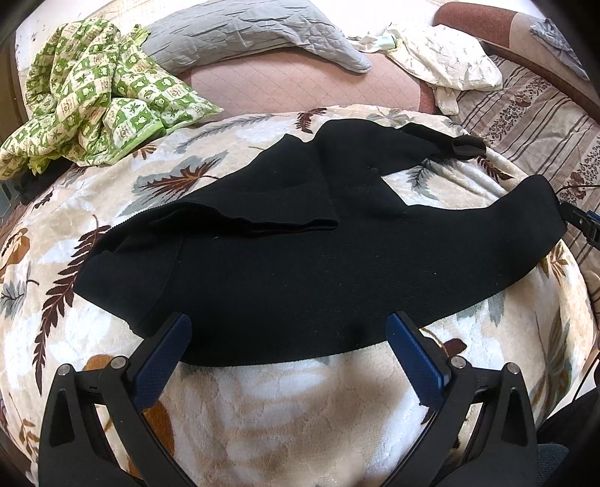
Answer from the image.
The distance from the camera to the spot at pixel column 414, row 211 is 20 centimeters.
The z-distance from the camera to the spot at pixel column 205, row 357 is 12 centimeters.
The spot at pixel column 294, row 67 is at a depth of 43 centimeters.
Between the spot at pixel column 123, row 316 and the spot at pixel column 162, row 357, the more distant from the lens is the spot at pixel column 123, row 316.
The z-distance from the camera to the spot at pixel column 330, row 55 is 40 centimeters.
